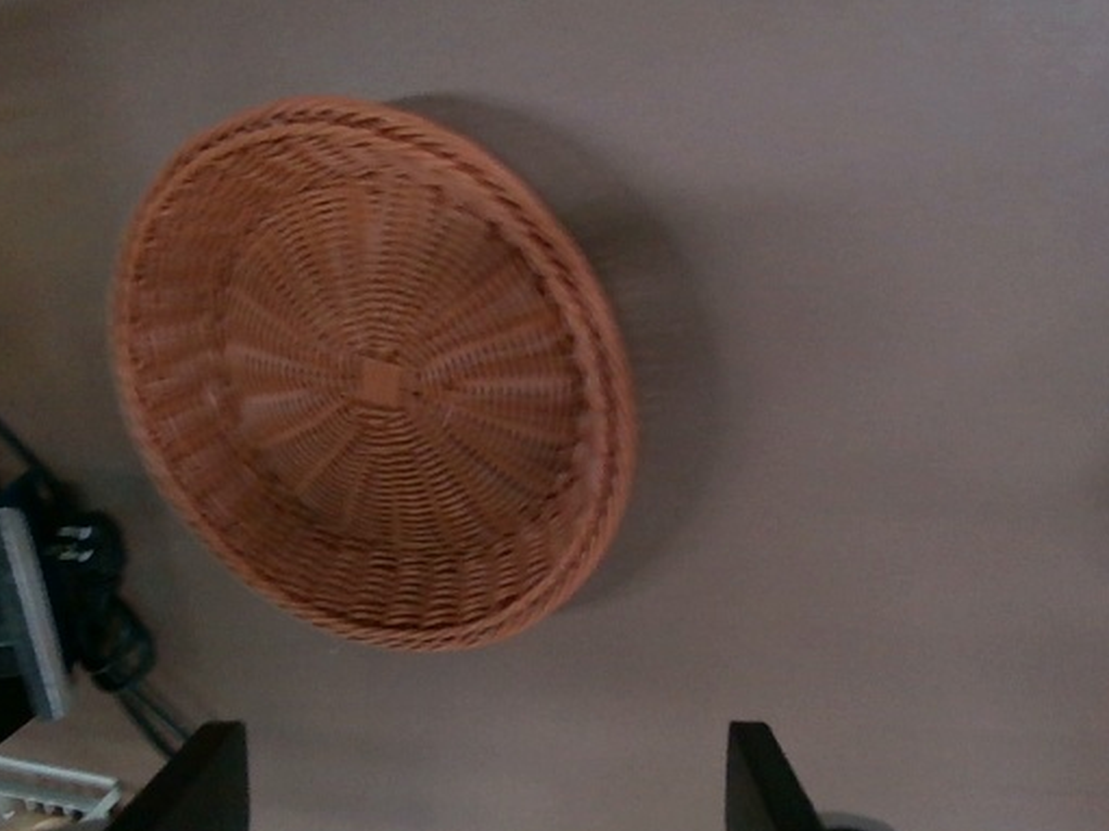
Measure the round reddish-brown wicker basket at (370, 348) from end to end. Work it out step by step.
Actual size ≈ 28.7 cm
Edge pixels: (178, 153), (570, 594)
Size in the image = √((570 − 178)² + (594 − 153)²) = 590 px
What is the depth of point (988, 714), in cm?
45.8
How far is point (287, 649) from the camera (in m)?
0.579
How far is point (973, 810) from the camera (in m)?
0.482
